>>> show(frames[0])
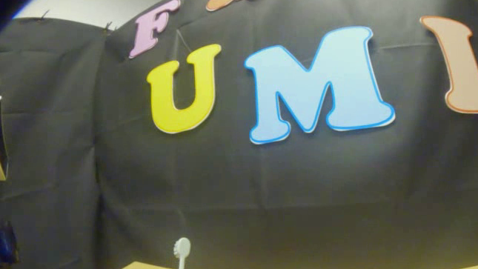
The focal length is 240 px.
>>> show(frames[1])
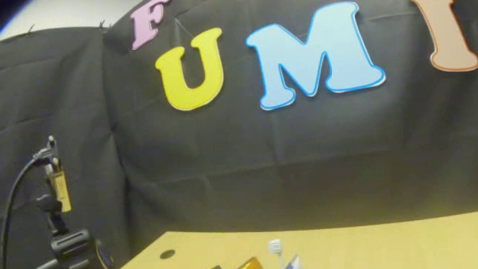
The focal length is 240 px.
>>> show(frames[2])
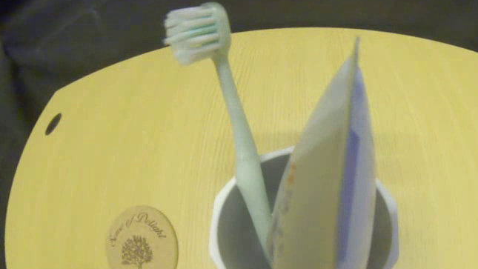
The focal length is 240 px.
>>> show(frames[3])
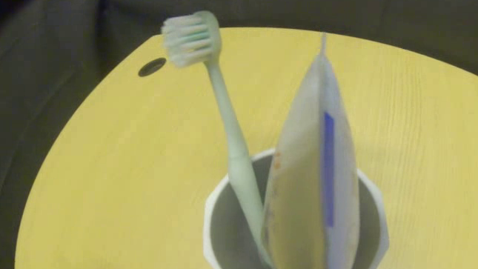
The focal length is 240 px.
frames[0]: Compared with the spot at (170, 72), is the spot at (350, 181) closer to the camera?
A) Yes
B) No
A

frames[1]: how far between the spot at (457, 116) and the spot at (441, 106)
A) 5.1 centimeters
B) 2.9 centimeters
A

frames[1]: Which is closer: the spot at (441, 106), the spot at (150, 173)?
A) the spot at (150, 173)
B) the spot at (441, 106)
B

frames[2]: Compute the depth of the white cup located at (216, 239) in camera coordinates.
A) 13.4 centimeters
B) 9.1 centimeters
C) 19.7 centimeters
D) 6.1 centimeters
B

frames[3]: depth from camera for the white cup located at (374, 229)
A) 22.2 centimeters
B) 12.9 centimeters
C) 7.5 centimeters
C

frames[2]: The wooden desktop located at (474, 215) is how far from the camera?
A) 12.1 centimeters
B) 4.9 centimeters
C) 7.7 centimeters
A

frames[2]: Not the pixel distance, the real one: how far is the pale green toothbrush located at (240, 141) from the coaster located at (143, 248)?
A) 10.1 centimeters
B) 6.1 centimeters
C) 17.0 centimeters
C

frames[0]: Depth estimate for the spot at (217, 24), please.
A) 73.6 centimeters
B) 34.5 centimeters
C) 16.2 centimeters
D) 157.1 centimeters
A

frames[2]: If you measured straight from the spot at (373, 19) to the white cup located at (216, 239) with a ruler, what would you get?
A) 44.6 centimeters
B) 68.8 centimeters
A

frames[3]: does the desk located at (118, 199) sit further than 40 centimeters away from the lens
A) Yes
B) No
B

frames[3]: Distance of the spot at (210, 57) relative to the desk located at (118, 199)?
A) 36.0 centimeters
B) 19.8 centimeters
B

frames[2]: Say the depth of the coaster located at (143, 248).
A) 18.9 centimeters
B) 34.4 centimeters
A

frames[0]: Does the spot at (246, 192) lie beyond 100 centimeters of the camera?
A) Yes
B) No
B

